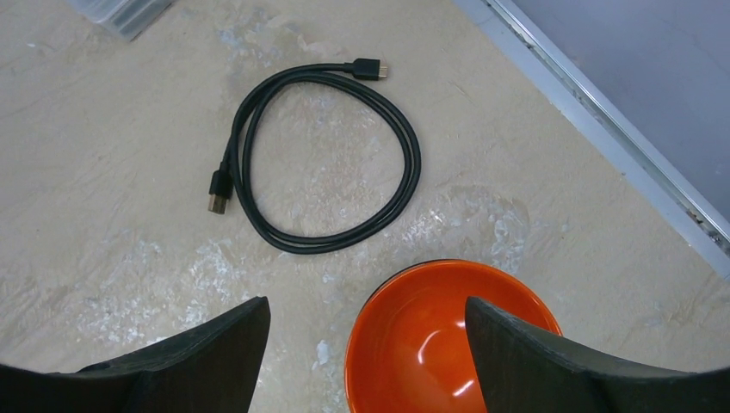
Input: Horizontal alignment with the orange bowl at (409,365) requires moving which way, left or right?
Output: right
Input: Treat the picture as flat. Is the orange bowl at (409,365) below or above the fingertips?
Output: below
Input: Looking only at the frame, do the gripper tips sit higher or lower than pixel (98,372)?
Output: higher
